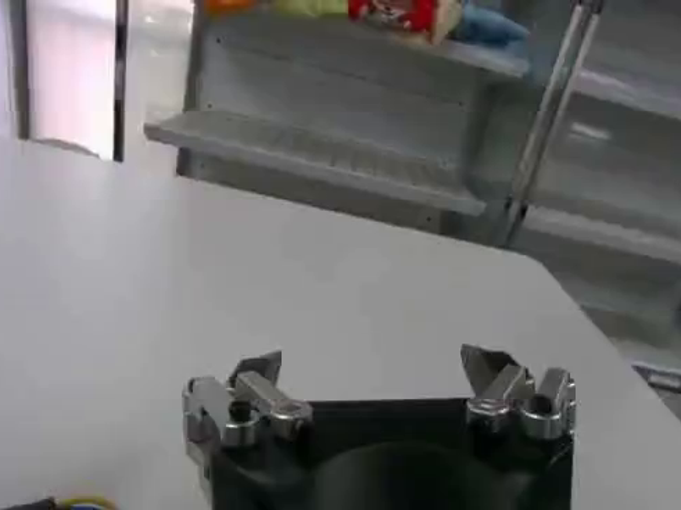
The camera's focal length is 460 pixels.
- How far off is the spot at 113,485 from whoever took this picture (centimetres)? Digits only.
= 22.2
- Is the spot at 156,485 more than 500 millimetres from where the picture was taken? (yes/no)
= no
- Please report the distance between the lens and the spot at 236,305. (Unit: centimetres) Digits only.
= 39.2
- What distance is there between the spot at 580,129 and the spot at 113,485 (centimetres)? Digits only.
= 159.2
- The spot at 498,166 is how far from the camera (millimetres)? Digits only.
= 1430
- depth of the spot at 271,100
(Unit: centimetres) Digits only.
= 148.9
